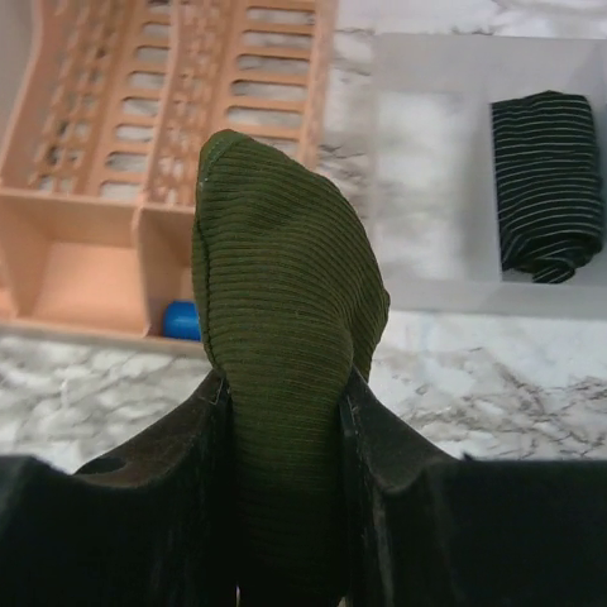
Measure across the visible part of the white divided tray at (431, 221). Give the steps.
Actual size ≈ 18.1 cm
Edges: (538, 316), (549, 39)
Apparent size = √((549 − 538)² + (316 − 39)²) = 277 px
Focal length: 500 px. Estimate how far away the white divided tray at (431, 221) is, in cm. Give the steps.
Depth = focal length × actual size / apparent size = 500 × 18.1 / 277 = 32.7 cm
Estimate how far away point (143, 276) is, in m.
0.267
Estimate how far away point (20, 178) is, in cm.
27.8
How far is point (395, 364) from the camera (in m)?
0.320
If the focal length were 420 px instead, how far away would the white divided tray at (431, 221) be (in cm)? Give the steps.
Depth = focal length × actual size / apparent size = 420 × 18.1 / 277 = 27.4 cm
